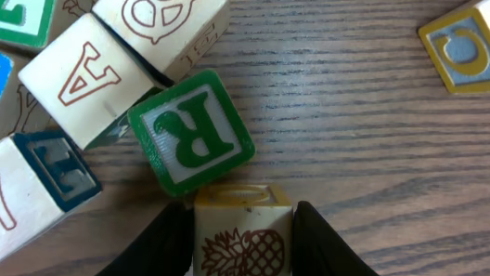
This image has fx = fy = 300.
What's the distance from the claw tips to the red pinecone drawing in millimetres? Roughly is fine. 17
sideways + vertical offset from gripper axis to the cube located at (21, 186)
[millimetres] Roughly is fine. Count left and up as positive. 62, 13
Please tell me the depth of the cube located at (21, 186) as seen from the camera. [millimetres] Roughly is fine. 89
